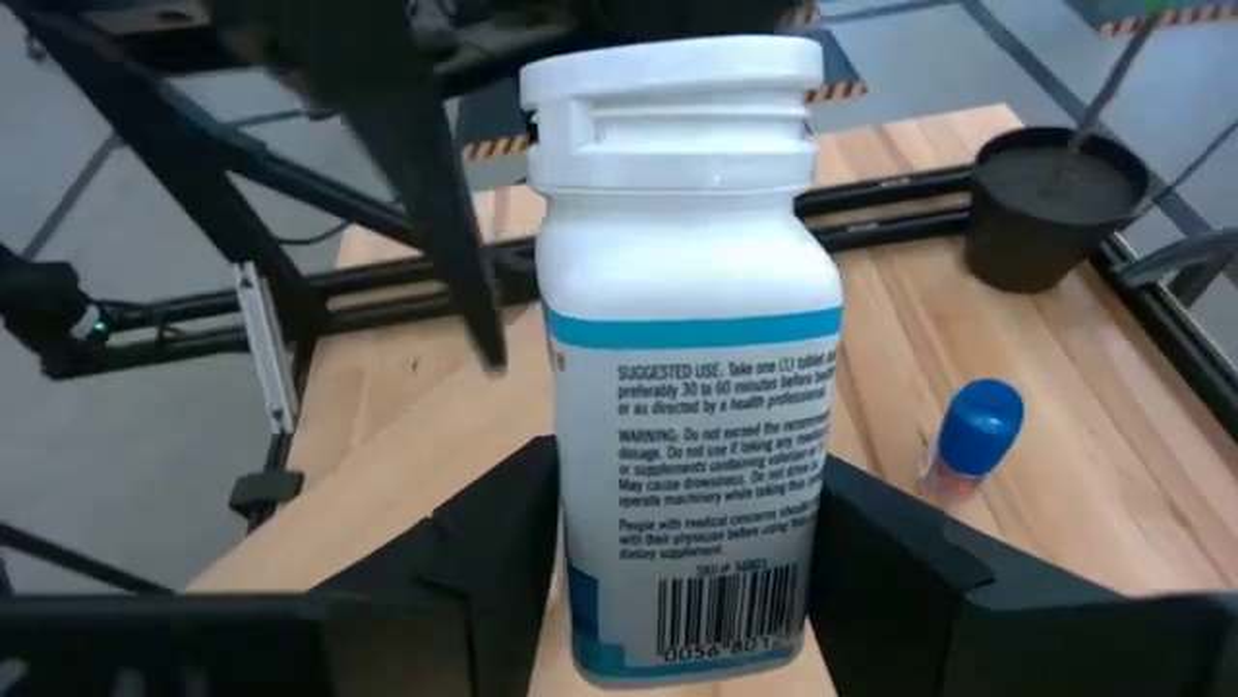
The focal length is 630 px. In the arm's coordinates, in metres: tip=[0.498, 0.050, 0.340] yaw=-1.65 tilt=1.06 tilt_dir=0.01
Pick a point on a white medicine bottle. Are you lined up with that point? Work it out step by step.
White medicine bottle: at (681, 332)
Spot straight below the gripper: (675, 458)
Offset right in the picture ≈ 0.004 m
Offset up in the picture ≈ -0.007 m (measured parallel to the ground, though from here the point appears above the landing spot)
Picture right, in the arm's axes = (cos(yaw), sin(yaw)) = (cos(-1.65), sin(-1.65)) = (-0.079, -0.997)
Picture up, in the arm's axes = (-sin(yaw), cos(yaw)) = (0.997, -0.079)
Move = offset right × picture right + offset up × picture up = 0.004 × (-0.079, -0.997) + (-0.007) × (0.997, -0.079) = (-0.007, -0.003) m
Goal = tip + move = (0.498, 0.050) + (-0.007, -0.003) = (0.491, 0.047) m
Distance to move = √((-0.007)² + (-0.003)²) = 0.008 m
Lined up (within 0.02 m)? 0.008 < 0.02, so yes
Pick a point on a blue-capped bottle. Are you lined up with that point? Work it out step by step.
Blue-capped bottle: at (975, 444)
Spot straight below the gripper: (675, 458)
Offset right in the picture ≈ 0.169 m
Offset up in the picture ≈ 0.145 m
Picture right, in the arm's axes = (cos(yaw), sin(yaw)) = (cos(-1.65), sin(-1.65)) = (-0.079, -0.997)
Picture up, in the arm's axes = (-sin(yaw), cos(yaw)) = (0.997, -0.079)
Move = offset right × picture right + offset up × picture up = 0.169 × (-0.079, -0.997) + 0.145 × (0.997, -0.079) = (0.131, -0.180) m
Goal = tip + move = (0.498, 0.050) + (0.131, -0.180) = (0.629, -0.130) m
Distance to move = √(0.131² + (-0.180)²) = 0.223 m
Lined up (within 0.02 m)? 0.223 ≥ 0.02, so no
